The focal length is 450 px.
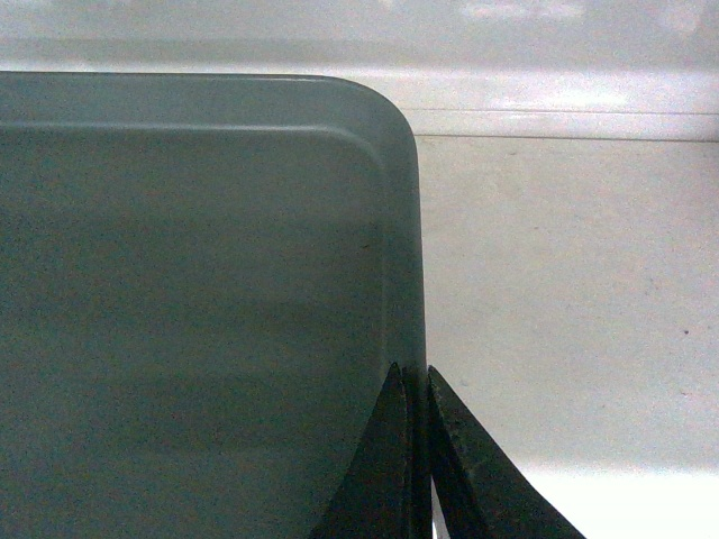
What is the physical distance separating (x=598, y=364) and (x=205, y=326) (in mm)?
182

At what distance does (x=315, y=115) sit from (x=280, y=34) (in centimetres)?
14.1

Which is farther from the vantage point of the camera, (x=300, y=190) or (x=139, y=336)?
(x=300, y=190)

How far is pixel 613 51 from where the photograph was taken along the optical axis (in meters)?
0.263

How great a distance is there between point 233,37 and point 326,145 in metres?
0.158

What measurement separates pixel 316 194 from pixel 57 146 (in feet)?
0.309

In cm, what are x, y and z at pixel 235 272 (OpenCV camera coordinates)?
(-3.8, -0.1, 12.8)

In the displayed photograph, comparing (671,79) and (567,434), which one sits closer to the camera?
(567,434)

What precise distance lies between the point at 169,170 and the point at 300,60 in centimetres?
15.8

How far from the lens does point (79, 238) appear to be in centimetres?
13.5

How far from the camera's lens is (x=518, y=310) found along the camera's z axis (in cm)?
23.1

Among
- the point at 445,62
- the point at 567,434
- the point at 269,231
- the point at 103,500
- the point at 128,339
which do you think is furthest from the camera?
the point at 445,62

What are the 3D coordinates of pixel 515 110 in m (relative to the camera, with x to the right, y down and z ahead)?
(0.097, -0.110, 0.295)

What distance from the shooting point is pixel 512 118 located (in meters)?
0.299

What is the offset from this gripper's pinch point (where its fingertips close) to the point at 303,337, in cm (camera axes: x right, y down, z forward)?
(-2.6, -0.7, 1.5)

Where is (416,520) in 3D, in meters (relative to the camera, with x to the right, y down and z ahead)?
(0.009, 0.044, 0.081)

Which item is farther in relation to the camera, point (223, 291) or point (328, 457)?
point (223, 291)

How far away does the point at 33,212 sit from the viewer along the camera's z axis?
14.0 centimetres

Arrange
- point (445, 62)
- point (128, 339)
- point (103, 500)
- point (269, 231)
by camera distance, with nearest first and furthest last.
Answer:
point (103, 500)
point (128, 339)
point (269, 231)
point (445, 62)

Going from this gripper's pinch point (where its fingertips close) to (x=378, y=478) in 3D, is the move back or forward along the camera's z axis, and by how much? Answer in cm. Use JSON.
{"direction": "back", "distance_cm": 3.4}

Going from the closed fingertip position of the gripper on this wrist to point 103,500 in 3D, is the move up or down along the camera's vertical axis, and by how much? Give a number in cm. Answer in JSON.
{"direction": "down", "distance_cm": 2.4}

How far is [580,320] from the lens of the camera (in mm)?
227

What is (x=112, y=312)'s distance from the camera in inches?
4.72

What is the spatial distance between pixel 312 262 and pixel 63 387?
0.070 m

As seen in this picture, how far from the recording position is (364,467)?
0.229 feet

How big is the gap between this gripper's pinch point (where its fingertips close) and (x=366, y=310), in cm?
2.7

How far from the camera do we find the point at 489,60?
0.883 feet
